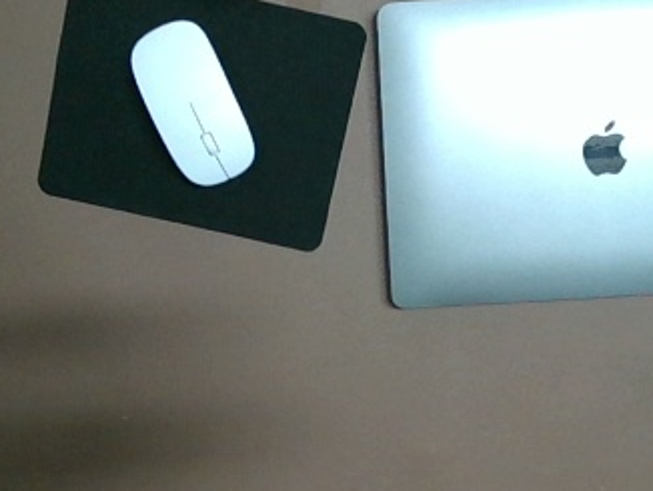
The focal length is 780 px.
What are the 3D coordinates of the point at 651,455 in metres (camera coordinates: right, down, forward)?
(0.245, 0.158, 0.572)

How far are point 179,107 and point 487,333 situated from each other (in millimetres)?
270

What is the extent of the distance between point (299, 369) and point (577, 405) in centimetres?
20.8

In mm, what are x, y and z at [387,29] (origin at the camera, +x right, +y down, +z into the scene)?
(42, -147, 534)

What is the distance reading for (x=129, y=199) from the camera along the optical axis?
556 millimetres

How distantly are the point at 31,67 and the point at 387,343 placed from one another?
31.8cm

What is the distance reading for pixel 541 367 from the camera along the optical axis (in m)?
0.565

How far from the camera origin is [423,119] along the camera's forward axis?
0.540 meters

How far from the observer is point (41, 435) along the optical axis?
1.894 feet

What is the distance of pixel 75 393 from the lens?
22.57 inches

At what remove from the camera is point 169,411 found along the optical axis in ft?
1.882

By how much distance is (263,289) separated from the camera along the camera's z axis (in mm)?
562

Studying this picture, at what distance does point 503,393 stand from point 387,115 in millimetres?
220

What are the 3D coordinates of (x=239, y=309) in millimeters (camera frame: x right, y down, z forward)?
(-63, 47, 564)

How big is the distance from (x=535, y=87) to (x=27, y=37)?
1.159 feet

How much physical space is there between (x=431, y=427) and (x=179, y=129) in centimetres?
28.1

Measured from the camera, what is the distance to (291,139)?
0.549m

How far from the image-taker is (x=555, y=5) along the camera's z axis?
53.2 cm
